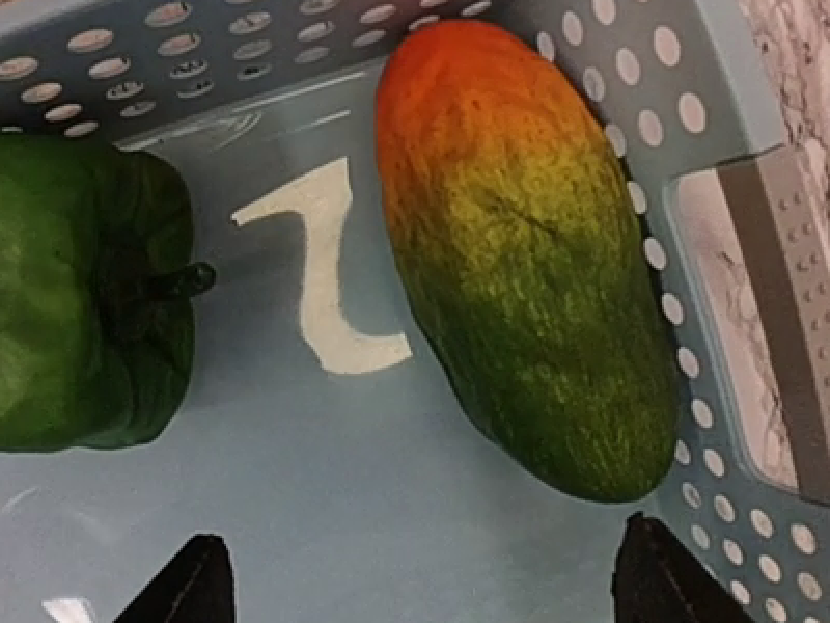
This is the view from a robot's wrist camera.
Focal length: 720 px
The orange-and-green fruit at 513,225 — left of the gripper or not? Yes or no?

No

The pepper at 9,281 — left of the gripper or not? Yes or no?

Yes

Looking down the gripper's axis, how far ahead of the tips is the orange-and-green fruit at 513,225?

0.065 m

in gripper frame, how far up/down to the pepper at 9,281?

Up 0.028 m

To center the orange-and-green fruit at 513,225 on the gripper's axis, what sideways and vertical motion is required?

Right 0.020 m / up 0.022 m

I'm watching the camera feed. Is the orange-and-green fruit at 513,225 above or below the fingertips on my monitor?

Above

